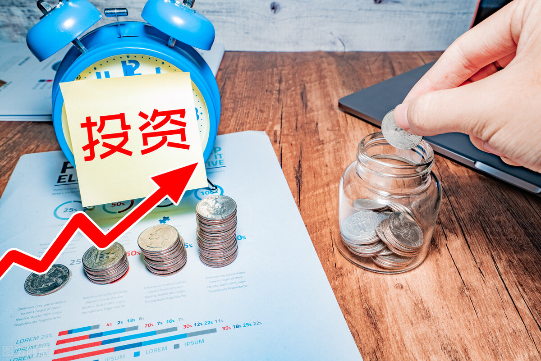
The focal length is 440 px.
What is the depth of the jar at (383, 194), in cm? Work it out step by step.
Endpoints: (381, 132), (381, 272)
Real span ≈ 8.5 cm
Apparent span = 272 - 132 = 140 px
Distance = focal length * real span / apparent span = 440 * 8.5 / 140 = 26.7 cm
